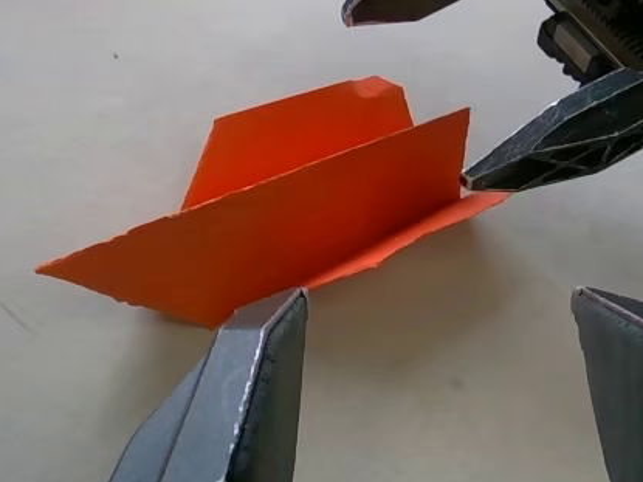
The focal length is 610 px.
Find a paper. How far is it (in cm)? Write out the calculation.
Location: (313, 183)
Edge pixels: (65, 280), (467, 128)
Apparent span = √((467 − 65)² + (280 − 128)²) = 430 px
True span ≈ 11.0 cm
Distance = focal length × true span / apparent span = 610 × 11.0 / 430 = 15.6 cm
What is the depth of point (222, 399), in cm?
6.7
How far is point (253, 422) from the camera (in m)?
0.07
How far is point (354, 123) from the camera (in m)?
0.20
